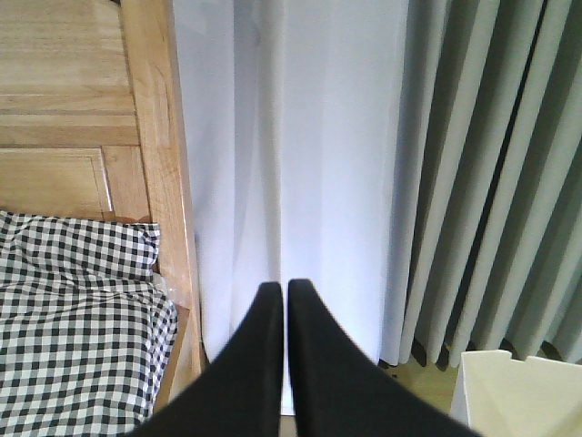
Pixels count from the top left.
> Camera-to-spot at <356, 102> range? (Unit: centimeters)
Roughly 82.9 centimetres from the viewpoint.
> Camera-to-spot at <86, 421> range? (Unit: centimeters)
Roughly 55.3 centimetres from the viewpoint.
> Camera-to-spot at <479, 219> range? (Unit: centimeters)
Roughly 105.4 centimetres from the viewpoint.
> Camera-to-spot at <396, 254> range? (Unit: centimeters)
Roughly 107.6 centimetres from the viewpoint.
> Camera-to-spot at <201, 61> range? (Unit: centimeters)
Roughly 82.4 centimetres from the viewpoint.
> Camera-to-spot at <363, 314> range? (Unit: centimeters)
Roughly 100.0 centimetres from the viewpoint.
